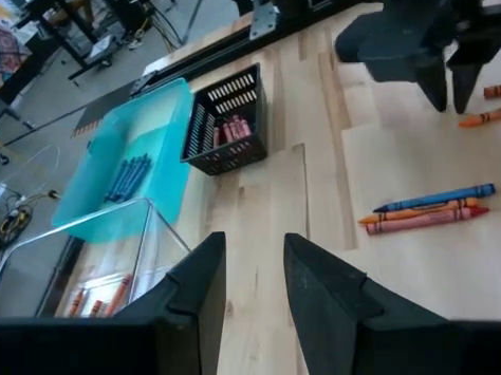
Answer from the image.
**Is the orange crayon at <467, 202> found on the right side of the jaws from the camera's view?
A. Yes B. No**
A

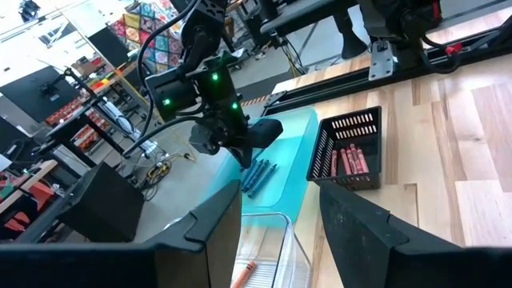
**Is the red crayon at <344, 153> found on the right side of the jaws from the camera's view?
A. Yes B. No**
A

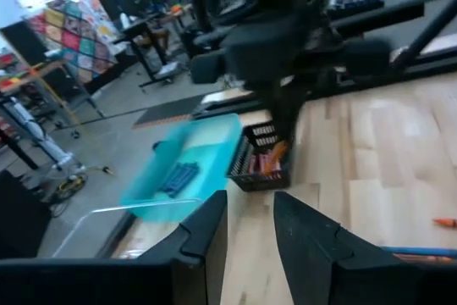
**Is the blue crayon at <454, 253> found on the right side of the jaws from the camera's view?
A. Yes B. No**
A

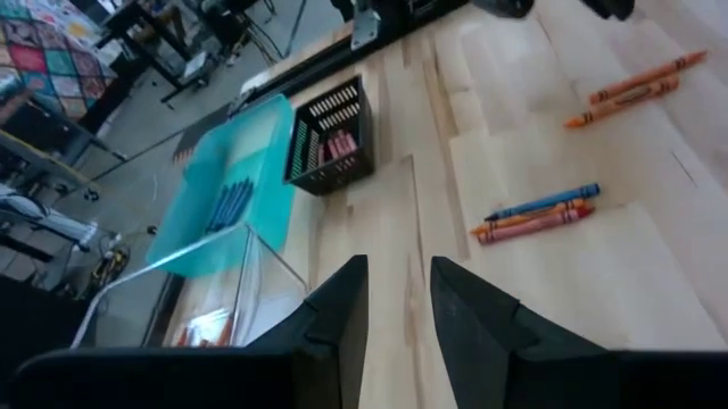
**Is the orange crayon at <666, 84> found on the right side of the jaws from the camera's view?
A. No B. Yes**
B

